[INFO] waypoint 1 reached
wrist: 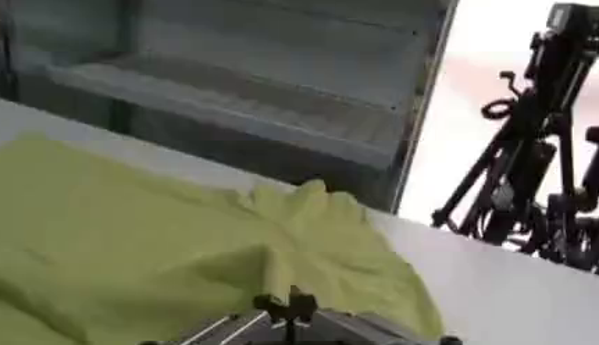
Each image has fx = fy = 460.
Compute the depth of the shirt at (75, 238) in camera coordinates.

0.38 m

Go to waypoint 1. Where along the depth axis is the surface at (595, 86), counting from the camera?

1.23 m

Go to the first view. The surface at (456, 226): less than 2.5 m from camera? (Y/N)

Y

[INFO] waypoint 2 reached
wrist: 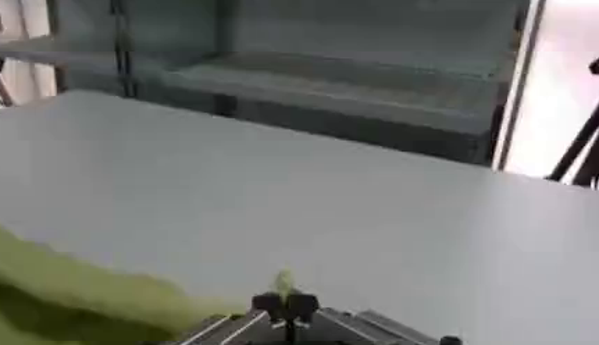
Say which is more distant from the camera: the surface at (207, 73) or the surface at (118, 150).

The surface at (207, 73)

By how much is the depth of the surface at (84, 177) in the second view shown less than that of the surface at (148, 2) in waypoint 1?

0.90 m

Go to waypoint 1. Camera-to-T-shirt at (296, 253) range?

0.42 m

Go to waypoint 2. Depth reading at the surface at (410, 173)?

0.55 m

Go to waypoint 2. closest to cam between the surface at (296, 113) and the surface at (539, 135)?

The surface at (539, 135)

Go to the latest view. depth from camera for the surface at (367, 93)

1.14 m

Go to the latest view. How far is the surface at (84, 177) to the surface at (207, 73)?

0.89 m

